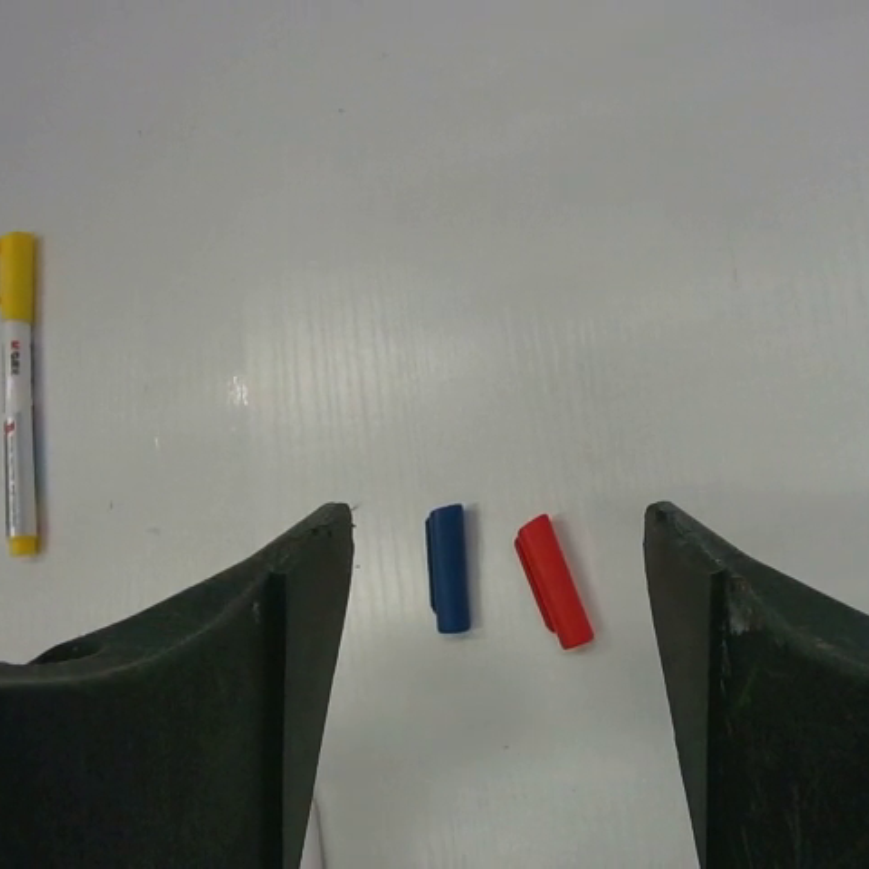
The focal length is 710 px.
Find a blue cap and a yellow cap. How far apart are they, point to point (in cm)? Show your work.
Blue cap: at (444, 524), depth ≈ 23.4 cm
Yellow cap: at (13, 252), depth ≈ 30.4 cm
Difference in the image plane ≈ 22.1 cm
Depth difference = 30.4 - 23.4 = 7.0 cm
Straight-line distance = √(difference in the image plane² + depth difference²) = √(22.1² + 7.0²) = 23.2 cm
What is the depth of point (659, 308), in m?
0.232
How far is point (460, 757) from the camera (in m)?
0.231
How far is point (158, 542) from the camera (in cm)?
27.5
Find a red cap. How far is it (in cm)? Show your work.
Pixel: (536, 544)
Edge pixels: (529, 523), (575, 645)
Apparent span = √((575 - 529)² + (645 - 523)²) = 130 px
True span ≈ 4.0 cm
Distance = focal length · true span / apparent span = 710 · 4.0 / 130 = 21.8 cm
